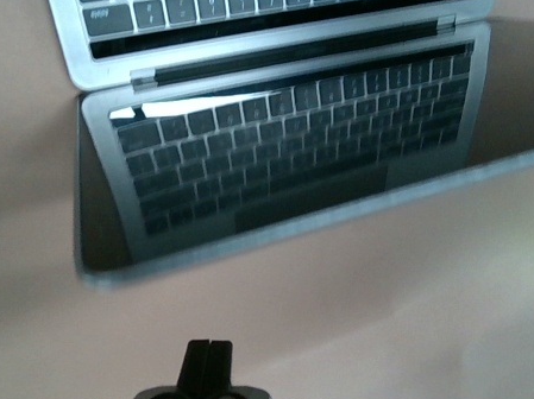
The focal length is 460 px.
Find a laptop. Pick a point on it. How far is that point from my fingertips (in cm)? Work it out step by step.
Where the fingertips would meet: pixel (210, 366), depth ≈ 16.4 cm
Laptop: pixel (271, 57), depth ≈ 30.3 cm
Ahead = object depth − fingertip depth = 30.3 − 16.4 = 13.9 cm
Right of the fingertips ≈ 3.2 cm
Down from the fingertips ≈ -15.1 cm
Distance = √(ahead² + right² + down²) = √(13.9² + 3.2² + (-15.1)²) = 20.8 cm
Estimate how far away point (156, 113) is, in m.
0.23
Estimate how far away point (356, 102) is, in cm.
20.6
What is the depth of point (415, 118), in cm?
17.7
